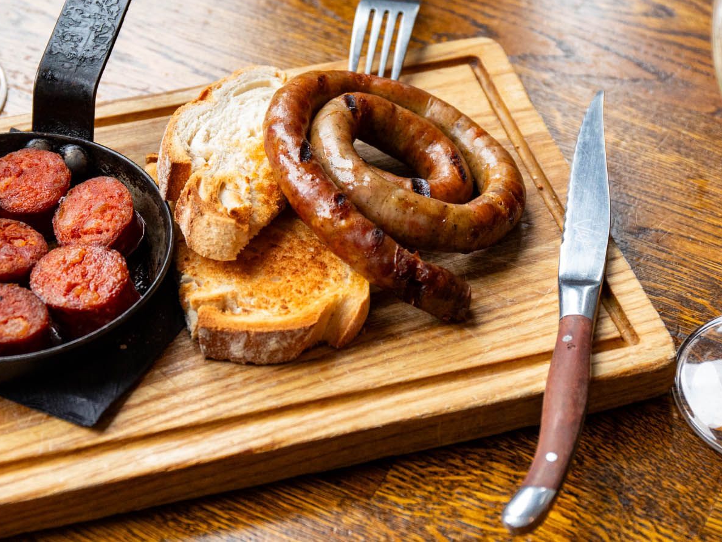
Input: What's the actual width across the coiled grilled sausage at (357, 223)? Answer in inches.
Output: about 4.0 in
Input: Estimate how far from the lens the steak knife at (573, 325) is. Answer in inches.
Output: about 25.7 in
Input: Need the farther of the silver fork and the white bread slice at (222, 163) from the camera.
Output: the silver fork
